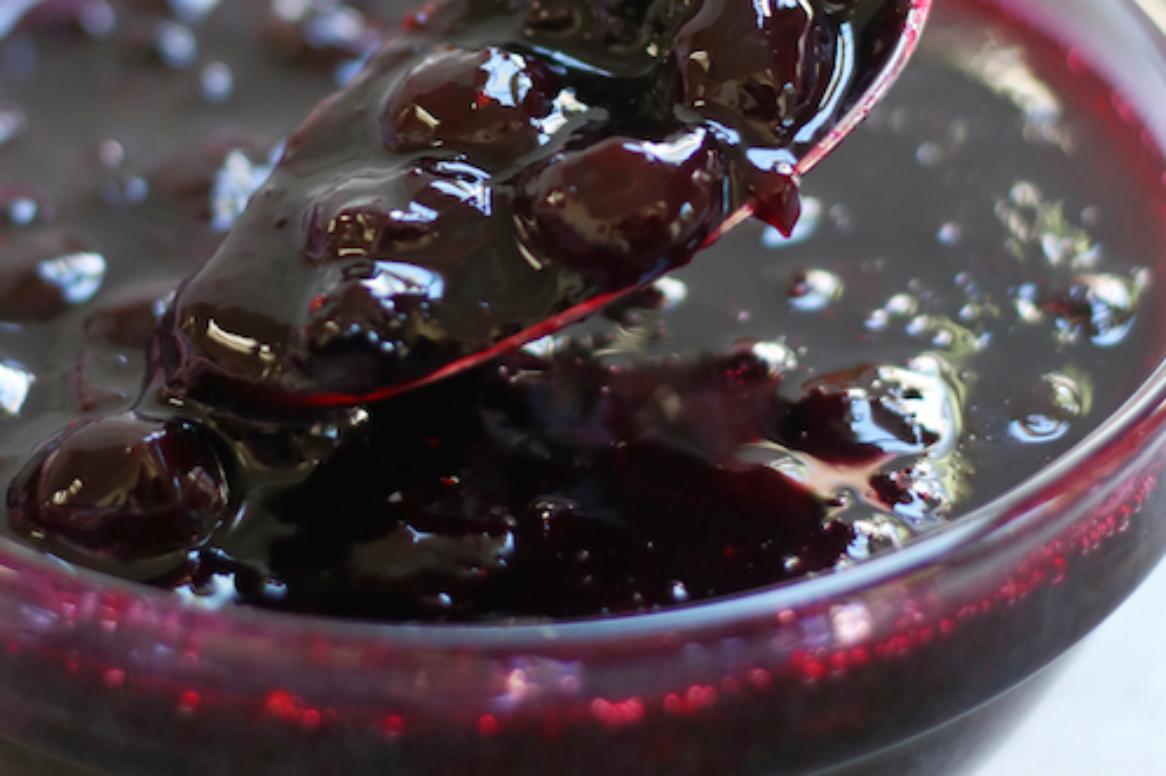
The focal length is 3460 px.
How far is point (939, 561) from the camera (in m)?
0.216
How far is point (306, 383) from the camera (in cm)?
22.5
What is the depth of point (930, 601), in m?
0.216
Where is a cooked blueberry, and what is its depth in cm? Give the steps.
Position in the image: (125, 491)
Edges: (10, 500), (226, 484)
Apparent span = sqrt((226 - 10)^2 + (500 - 484)^2) = 217 px
Real span: about 1.4 cm
Depth = focal length * real span / apparent span = 3460 * 1.4 / 217 = 22.3 cm
